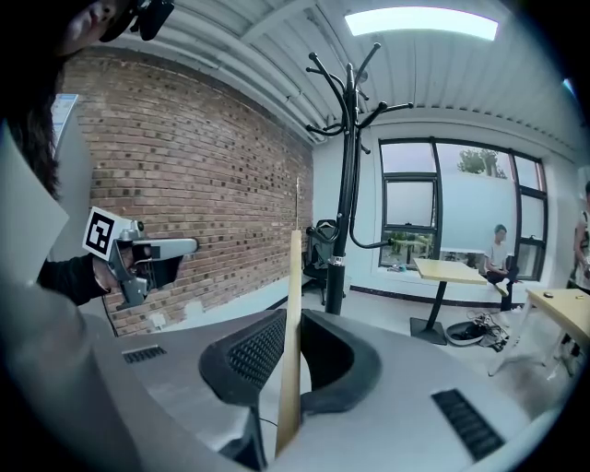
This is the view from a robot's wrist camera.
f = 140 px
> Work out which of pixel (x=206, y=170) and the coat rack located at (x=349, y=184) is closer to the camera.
The coat rack located at (x=349, y=184)
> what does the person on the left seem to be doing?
they seem to be holding up a hand-held gripper device with a square black and white marker on it.
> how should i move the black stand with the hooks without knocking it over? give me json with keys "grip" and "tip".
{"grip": "hold the upright pole firmly with both hands", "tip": "keep it upright and move slowly so the arms don't hit anything"}
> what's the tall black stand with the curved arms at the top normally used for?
hanging coats and bags
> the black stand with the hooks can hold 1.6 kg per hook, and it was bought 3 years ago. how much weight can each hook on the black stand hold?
each hook can hold 1.6 kg.
